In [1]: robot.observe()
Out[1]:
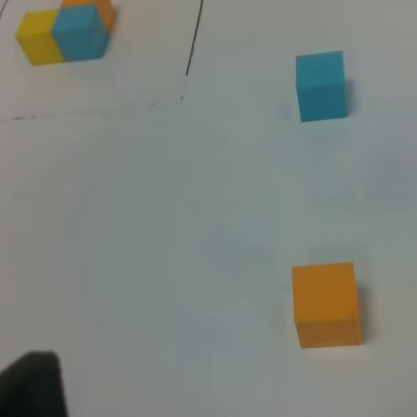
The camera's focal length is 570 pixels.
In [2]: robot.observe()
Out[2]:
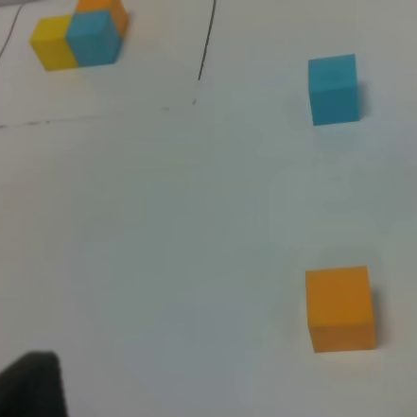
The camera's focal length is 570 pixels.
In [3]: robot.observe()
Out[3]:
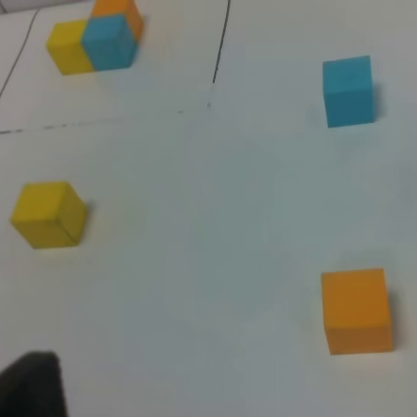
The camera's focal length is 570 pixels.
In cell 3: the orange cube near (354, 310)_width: 4.0 centimetres
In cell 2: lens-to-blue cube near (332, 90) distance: 47.0 centimetres
